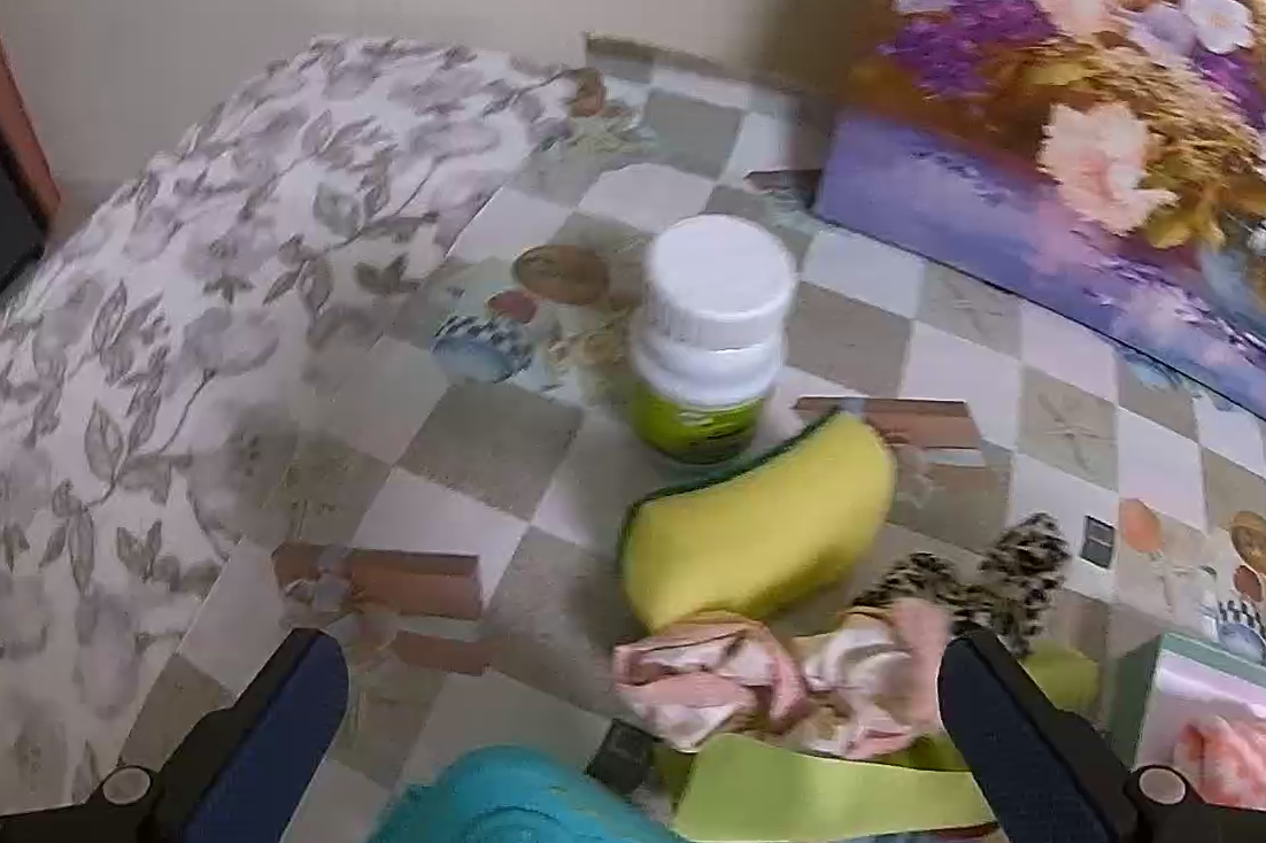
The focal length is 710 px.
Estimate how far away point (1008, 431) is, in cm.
32.1
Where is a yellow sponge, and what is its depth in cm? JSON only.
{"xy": [778, 528], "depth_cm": 22.3}
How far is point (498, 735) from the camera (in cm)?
24.1
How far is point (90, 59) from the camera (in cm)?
66.8
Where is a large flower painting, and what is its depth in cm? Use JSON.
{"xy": [1193, 72], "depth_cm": 24.9}
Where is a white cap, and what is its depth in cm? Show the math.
Pixel: (720, 279)
Endpoints: (647, 279), (794, 285)
Size in the image = sqrt((794 - 647)^2 + (285 - 279)^2) = 147 px
Real size: about 4.9 cm
Distance = focal length * real size / size in the image = 710 * 4.9 / 147 = 23.7 cm
